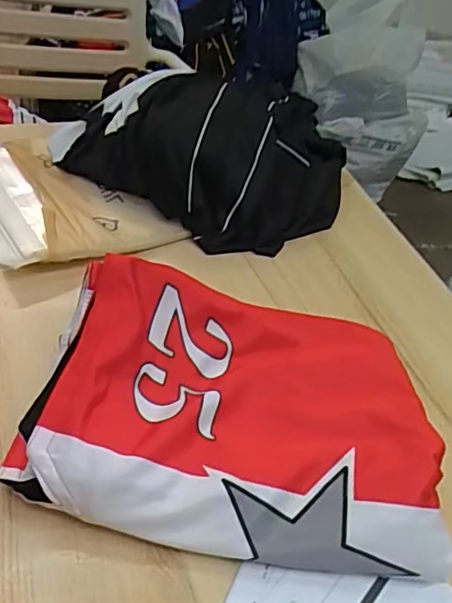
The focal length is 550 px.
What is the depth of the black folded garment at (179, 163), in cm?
62.3
